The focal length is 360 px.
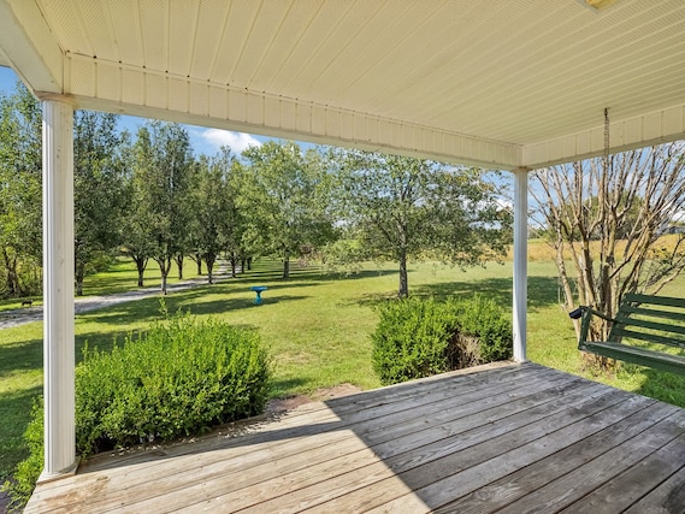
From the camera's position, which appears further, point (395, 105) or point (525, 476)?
point (395, 105)

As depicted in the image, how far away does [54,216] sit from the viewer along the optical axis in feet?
5.76

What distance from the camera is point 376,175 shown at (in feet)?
31.4

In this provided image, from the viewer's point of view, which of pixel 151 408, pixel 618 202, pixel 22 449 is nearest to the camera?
pixel 151 408

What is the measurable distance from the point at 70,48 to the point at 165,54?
437 millimetres

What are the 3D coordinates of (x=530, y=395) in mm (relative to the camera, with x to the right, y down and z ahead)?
(1499, 1108, 2928)

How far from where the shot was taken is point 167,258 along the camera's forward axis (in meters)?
12.4

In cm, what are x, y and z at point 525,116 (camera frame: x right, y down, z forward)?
(140, -108, 280)

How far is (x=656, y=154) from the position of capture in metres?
4.24

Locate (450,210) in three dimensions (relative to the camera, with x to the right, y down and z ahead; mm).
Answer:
(2816, -1222, 9490)

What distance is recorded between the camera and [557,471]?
191 centimetres

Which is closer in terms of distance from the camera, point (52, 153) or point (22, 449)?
point (52, 153)

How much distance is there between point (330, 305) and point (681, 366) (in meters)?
8.72

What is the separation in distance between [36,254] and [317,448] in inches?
360

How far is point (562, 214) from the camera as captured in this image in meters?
4.88

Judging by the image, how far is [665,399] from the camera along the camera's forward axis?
149 inches

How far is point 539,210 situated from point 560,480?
4.10 m

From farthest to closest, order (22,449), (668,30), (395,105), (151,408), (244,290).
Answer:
(244,290) → (22,449) → (395,105) → (151,408) → (668,30)

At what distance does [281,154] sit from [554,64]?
16620 millimetres

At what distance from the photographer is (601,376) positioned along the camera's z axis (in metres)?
4.36

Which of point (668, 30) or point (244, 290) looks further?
point (244, 290)

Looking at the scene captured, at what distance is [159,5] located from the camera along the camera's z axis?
144 centimetres

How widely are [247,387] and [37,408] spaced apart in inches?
46.2
